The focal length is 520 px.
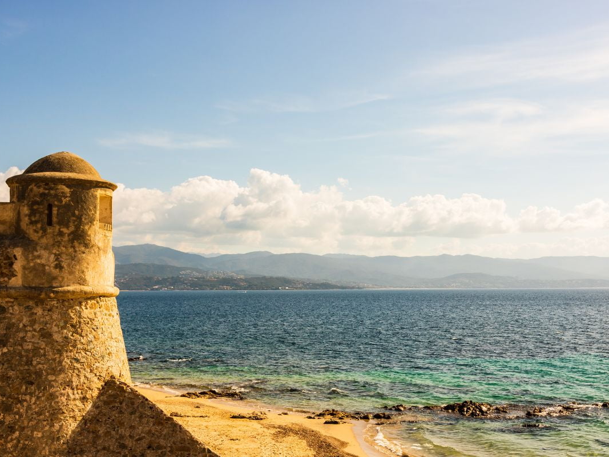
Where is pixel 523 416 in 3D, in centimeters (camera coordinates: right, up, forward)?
(1356, -1161, 3210)

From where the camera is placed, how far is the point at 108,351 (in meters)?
13.8

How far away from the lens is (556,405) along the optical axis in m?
34.8

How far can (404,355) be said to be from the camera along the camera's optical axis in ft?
183

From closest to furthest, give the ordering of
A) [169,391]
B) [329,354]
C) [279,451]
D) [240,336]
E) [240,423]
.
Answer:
[279,451]
[240,423]
[169,391]
[329,354]
[240,336]

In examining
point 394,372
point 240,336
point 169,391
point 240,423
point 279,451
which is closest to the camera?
point 279,451

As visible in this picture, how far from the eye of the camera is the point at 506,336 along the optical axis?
7504 cm

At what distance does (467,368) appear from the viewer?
158ft

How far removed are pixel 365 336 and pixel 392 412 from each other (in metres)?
41.7

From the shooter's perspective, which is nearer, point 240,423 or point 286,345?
point 240,423

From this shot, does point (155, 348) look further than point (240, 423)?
Yes

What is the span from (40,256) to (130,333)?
70910mm

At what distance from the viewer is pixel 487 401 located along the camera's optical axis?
35.8 metres

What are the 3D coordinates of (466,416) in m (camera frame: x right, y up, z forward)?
(9.99, -11.56, 31.92)

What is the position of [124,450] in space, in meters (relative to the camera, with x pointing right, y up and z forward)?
(-4.52, -5.55, 12.84)

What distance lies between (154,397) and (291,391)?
9747mm

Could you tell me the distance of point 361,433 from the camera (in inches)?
1113

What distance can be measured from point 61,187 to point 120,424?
20.6ft

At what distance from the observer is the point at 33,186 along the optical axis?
43.3ft

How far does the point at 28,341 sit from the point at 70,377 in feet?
4.46

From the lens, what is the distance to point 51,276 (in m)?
13.1

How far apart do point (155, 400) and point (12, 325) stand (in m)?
23.8

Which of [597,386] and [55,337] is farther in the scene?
[597,386]
